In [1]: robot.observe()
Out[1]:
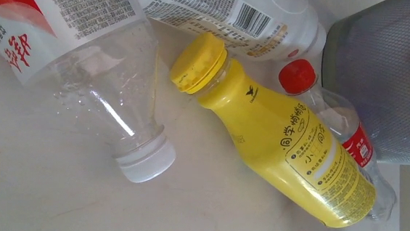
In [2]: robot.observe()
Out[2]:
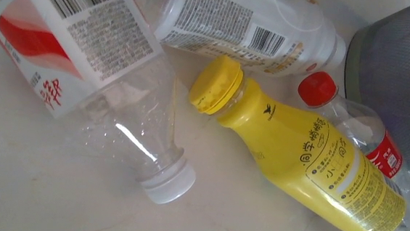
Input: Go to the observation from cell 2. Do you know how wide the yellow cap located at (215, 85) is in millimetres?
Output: 42 millimeters
